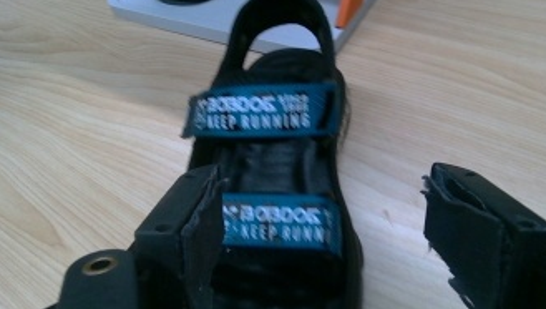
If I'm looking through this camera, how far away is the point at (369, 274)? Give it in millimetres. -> 172 mm or so.
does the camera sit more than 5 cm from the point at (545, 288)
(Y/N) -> Y
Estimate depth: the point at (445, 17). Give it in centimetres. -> Close to 27.9 cm.
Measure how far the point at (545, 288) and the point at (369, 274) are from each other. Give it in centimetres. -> About 11.4 cm apart.
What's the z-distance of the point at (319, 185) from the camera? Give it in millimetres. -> Somewhere near 178 mm.
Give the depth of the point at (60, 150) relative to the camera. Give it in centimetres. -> 26.1 cm, roughly.
